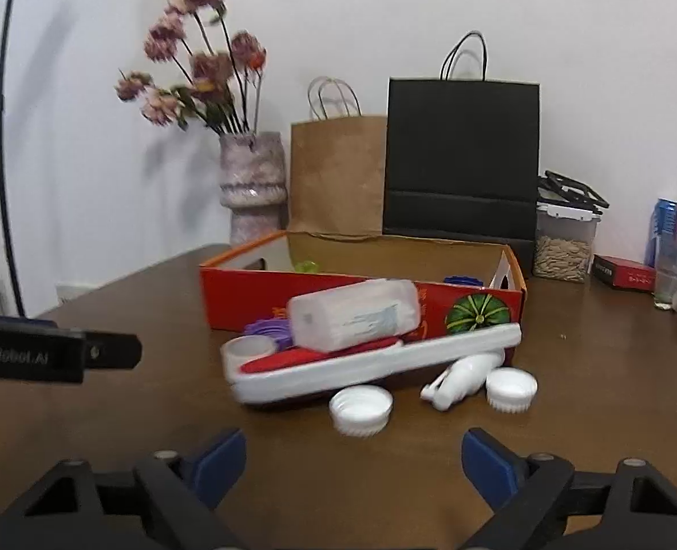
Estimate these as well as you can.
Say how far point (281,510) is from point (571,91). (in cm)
approx 78.6 cm
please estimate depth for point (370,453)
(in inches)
About 9.9 in.
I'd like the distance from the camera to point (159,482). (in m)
Somewhere near 0.074 m.
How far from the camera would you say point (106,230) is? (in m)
It's about 1.125 m away.
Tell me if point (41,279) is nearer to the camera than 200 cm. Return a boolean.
True
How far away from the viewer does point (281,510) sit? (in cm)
That's 20.4 cm.
